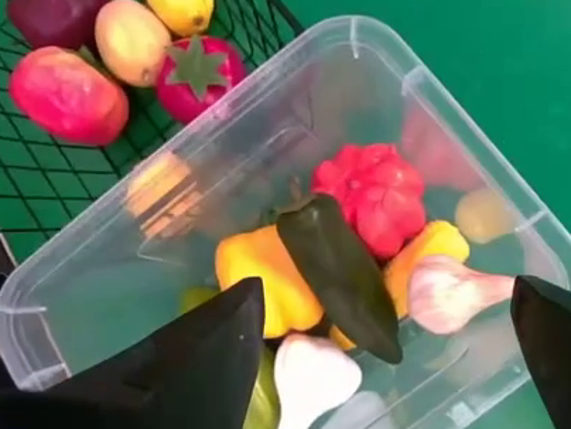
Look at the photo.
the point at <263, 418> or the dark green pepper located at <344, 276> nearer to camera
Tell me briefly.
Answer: Should be the dark green pepper located at <344, 276>.
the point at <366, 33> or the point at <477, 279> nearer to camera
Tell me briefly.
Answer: Should be the point at <366, 33>.
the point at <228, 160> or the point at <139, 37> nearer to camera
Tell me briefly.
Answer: Should be the point at <228, 160>.
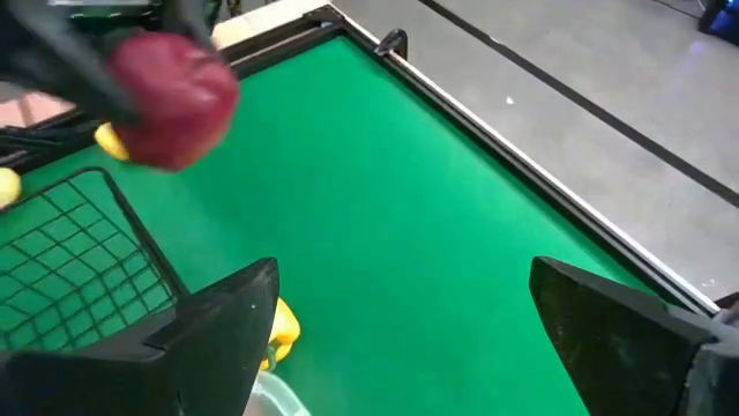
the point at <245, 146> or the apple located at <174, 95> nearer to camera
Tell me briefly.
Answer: Should be the apple located at <174, 95>.
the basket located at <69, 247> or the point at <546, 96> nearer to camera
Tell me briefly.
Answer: Should be the basket located at <69, 247>.
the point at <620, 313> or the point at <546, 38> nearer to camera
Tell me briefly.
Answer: Should be the point at <620, 313>.
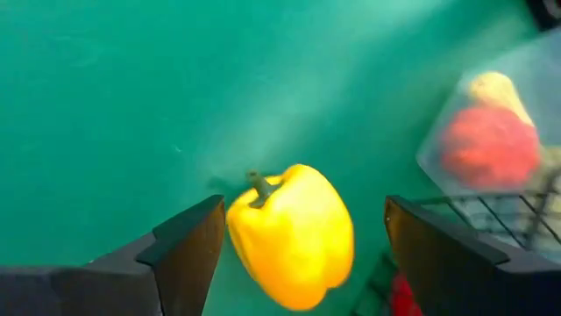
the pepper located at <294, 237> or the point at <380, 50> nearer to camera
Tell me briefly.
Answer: Should be the pepper located at <294, 237>.
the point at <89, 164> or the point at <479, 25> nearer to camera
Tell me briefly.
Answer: Should be the point at <89, 164>.
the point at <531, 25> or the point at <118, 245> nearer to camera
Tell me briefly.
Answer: Should be the point at <118, 245>.
